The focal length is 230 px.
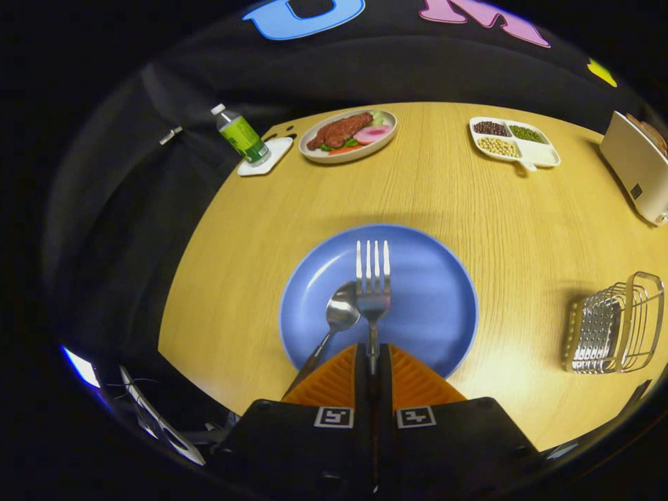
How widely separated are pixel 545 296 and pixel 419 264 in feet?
0.501

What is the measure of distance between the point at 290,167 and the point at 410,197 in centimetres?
27.8

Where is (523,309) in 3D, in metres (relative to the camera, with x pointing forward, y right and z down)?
(0.165, 0.190, 0.069)

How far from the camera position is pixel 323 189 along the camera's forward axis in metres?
0.368

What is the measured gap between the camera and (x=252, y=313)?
0.303 meters

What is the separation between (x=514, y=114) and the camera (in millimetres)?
307

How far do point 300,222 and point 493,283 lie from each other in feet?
0.922

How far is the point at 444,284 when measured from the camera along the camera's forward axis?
8.22 inches

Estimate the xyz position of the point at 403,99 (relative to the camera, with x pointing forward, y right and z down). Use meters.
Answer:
(0.479, 0.164, -0.485)

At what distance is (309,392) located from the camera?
84 millimetres

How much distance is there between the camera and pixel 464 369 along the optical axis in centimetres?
16.6

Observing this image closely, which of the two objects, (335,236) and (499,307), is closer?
(499,307)

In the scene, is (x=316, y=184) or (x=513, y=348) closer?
(x=513, y=348)

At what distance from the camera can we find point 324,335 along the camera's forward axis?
23.8cm

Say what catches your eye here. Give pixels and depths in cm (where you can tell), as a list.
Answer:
- fork [373, 288]
- blue plate [432, 293]: 21.2 cm
- wooden table [523, 230]: 20.2 cm

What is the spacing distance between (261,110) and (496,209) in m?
0.781

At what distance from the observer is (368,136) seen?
386 millimetres
